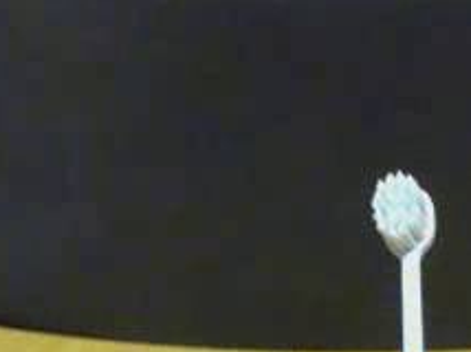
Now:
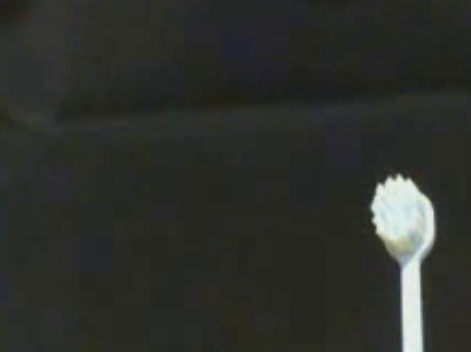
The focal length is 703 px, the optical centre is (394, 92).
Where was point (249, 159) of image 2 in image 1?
[324, 33]
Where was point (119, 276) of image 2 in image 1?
[202, 126]
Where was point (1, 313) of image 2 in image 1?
[91, 157]
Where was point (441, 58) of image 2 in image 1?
out of view
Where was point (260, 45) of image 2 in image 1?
out of view
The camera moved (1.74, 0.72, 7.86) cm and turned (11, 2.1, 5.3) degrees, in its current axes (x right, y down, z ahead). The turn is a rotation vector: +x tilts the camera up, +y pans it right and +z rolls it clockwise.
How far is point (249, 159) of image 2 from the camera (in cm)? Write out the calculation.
Same point in image 1: (324, 33)
Lens distortion: too large to triangulate
Depth by eye ≈ 38.7 cm
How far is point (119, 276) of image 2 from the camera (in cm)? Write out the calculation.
Same point in image 1: (202, 126)
Lens distortion: too large to triangulate
Depth by eye ≈ 37.8 cm
